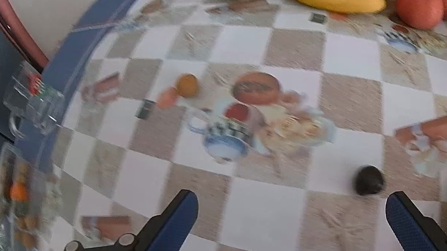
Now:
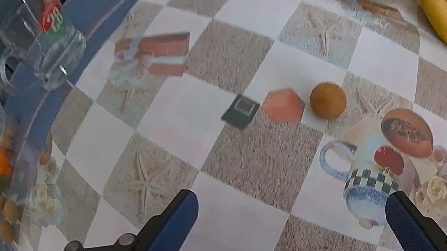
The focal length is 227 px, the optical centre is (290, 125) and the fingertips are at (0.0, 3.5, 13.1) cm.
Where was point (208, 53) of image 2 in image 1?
[129, 81]
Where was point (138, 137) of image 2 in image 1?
[97, 141]
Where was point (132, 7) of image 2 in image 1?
[87, 65]
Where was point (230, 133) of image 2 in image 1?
[140, 123]
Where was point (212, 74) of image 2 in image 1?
[131, 93]
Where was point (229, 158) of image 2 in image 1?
[139, 137]
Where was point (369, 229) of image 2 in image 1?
[224, 165]
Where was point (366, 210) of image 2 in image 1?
[220, 151]
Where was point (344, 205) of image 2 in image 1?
[204, 150]
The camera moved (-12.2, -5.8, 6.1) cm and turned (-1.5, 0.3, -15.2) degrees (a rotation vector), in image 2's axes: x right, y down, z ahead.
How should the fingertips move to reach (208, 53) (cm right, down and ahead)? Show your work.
Match in image 1: (129, 81)
Lens distortion: too large to triangulate
Depth ≈ 17.6 cm
Right of the camera ≈ -6.9 cm
Down from the camera ≈ -6.0 cm
Offset = (right, down, depth) - fingertips = (-6.9, -6.0, 17.6) - (0.0, 3.5, 13.1) = (-6.9, -9.5, 4.5) cm
Between the fingers? no
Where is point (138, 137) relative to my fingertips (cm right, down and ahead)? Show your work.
Match in image 1: (97, 141)
Lens distortion: too large to triangulate
Depth ≈ 14.5 cm
Right of the camera ≈ -11.5 cm
Down from the camera ≈ 1.0 cm
Offset = (right, down, depth) - fingertips = (-11.5, 1.0, 14.5) - (0.0, 3.5, 13.1) = (-11.5, -2.5, 1.4) cm
Between the fingers? no
